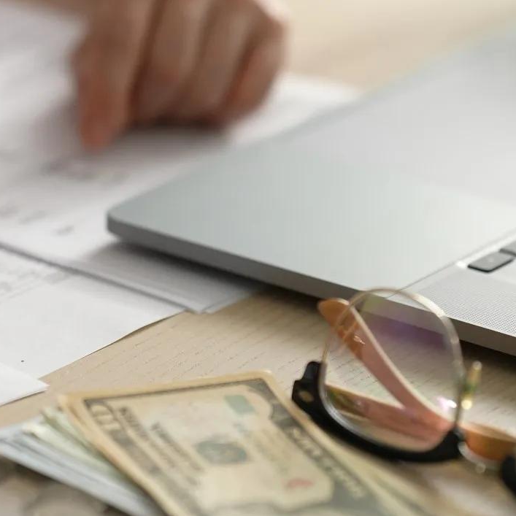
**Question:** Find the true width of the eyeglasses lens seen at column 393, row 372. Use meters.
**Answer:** ~0.047 meters.

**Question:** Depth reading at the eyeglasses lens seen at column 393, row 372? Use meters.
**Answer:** ~0.601 meters.

